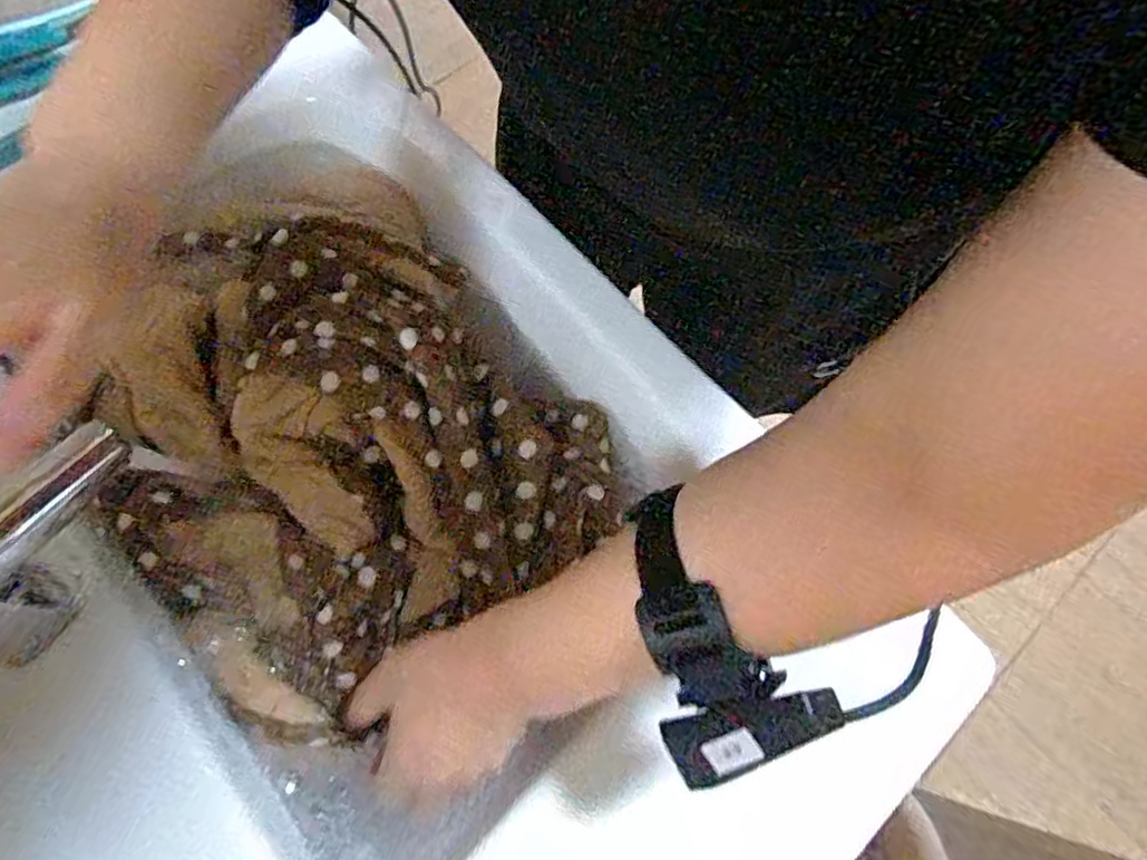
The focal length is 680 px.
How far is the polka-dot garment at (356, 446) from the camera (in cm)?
45.4
